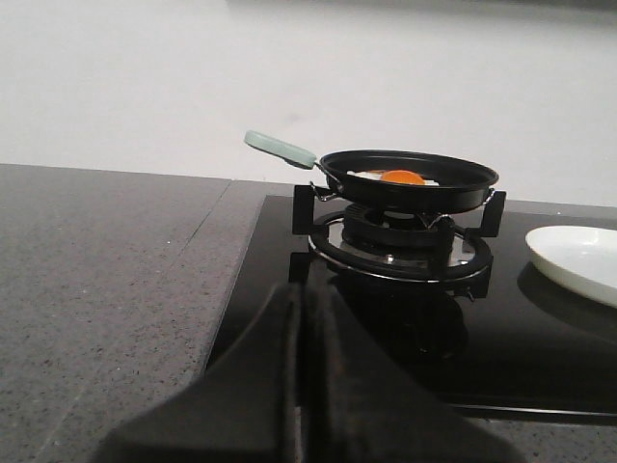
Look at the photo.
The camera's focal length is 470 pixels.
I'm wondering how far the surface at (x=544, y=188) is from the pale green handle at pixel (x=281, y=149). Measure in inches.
About 20.9 inches.
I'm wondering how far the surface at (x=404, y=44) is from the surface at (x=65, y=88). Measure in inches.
About 19.5 inches.
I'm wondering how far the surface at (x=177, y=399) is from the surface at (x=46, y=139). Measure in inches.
About 30.2 inches.
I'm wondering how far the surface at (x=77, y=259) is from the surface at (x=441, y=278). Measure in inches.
About 12.3 inches.
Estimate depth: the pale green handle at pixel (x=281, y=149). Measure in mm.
About 398 millimetres.
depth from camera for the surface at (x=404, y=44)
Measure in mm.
About 681 millimetres.
